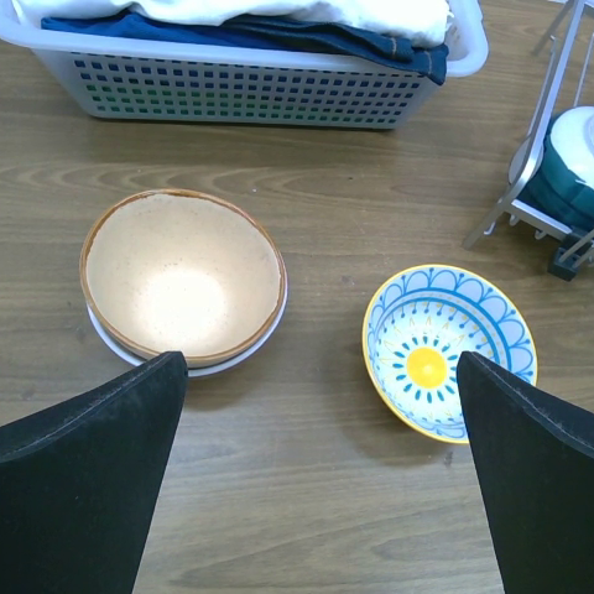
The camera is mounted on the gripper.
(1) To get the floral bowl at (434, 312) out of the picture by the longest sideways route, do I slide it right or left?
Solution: left
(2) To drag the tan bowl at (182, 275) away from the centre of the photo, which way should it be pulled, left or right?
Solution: left
